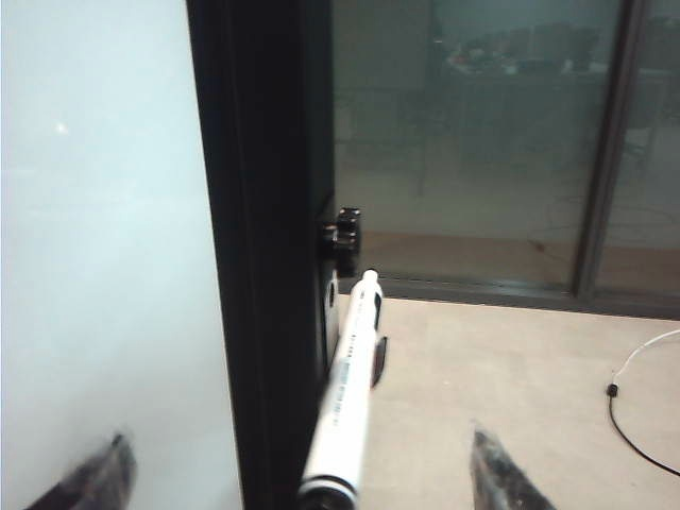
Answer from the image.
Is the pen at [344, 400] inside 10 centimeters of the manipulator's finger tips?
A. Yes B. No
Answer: A
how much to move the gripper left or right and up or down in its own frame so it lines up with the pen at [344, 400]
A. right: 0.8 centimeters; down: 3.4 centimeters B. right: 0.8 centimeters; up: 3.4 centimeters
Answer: A
